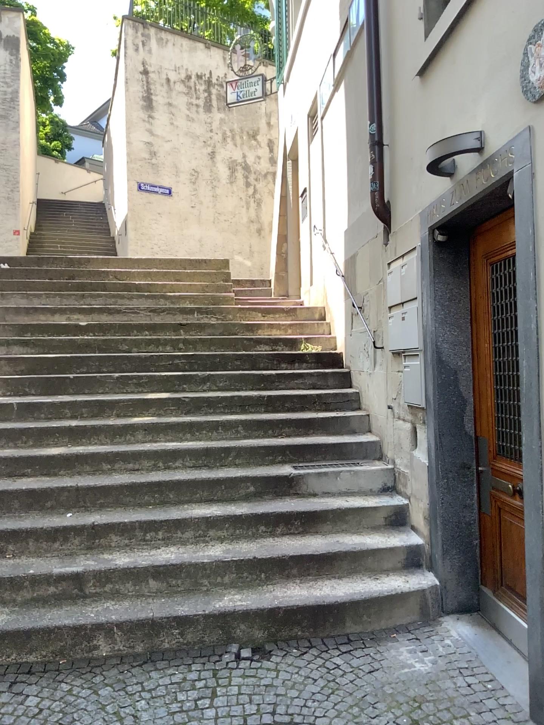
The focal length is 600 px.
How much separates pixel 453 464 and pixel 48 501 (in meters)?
2.46

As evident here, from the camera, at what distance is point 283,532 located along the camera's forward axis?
3688 millimetres

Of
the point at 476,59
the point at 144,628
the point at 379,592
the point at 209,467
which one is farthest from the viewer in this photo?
the point at 209,467

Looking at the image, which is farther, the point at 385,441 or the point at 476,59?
the point at 385,441

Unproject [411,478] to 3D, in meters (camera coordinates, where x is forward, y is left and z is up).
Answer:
(3.83, -0.87, -0.75)

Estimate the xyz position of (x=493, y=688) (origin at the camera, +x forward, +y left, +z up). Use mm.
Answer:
(2613, -951, -1419)

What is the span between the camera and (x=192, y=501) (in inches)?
152

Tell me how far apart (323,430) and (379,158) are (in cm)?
204

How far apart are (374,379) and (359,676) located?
7.73ft

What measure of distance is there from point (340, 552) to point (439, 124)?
2.43m

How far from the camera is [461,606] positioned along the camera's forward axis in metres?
3.40

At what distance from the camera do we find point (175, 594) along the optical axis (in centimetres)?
319

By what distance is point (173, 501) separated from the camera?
12.7 feet

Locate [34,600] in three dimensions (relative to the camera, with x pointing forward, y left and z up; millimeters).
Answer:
(3102, 1229, -1234)

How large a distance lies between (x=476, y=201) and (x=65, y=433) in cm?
317

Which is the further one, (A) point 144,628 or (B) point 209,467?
(B) point 209,467

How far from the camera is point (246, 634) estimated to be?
3.06 meters

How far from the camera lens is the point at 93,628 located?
3006 millimetres

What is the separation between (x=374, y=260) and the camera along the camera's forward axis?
4.53 m

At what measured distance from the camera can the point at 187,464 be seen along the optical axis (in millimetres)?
4203

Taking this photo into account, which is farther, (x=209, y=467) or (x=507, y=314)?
(x=209, y=467)

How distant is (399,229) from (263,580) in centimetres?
231

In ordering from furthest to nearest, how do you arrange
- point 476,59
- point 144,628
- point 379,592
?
point 379,592
point 144,628
point 476,59
